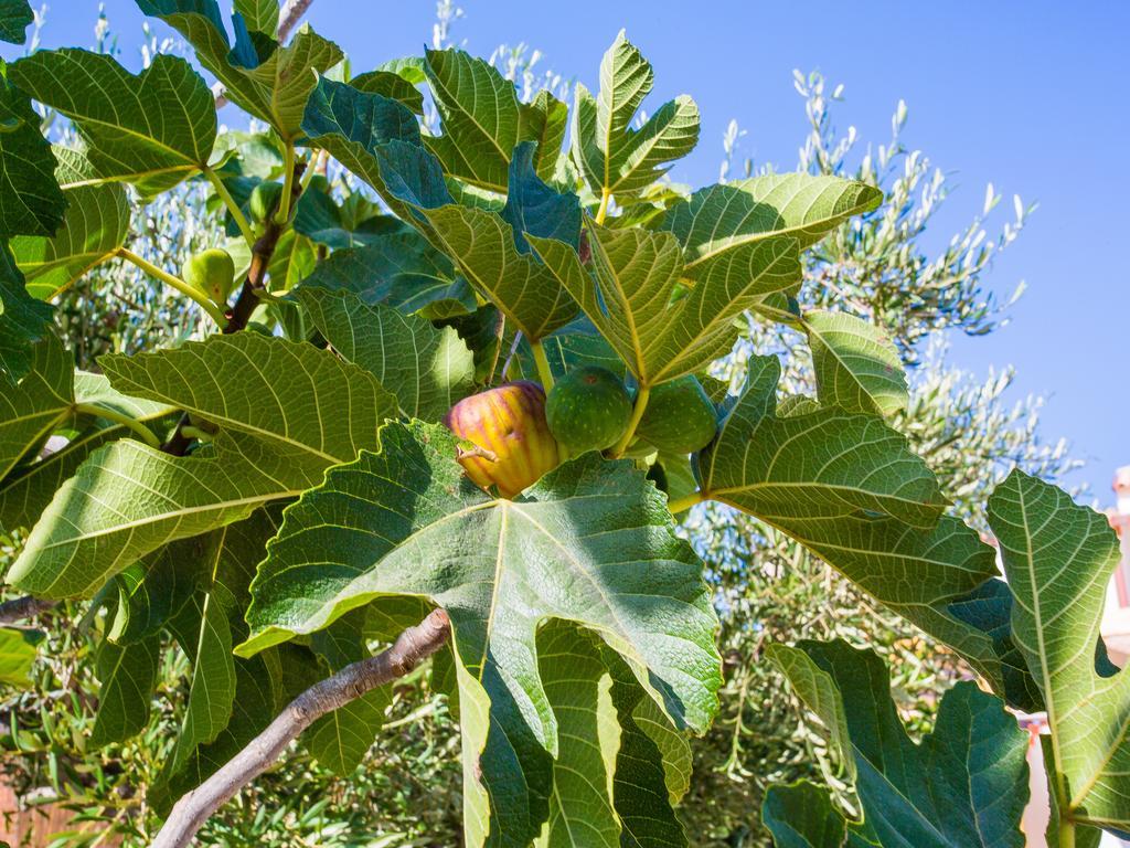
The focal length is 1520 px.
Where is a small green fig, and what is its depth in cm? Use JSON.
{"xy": [587, 410], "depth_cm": 58.5}
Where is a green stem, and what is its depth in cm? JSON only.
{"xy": [176, 285], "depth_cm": 74.5}
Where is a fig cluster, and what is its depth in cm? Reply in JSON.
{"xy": [571, 424], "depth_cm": 58.4}
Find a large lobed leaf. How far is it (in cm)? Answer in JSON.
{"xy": [213, 479], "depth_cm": 62.3}
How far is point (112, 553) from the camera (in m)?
0.610
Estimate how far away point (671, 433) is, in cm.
62.8
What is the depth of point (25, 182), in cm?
62.8
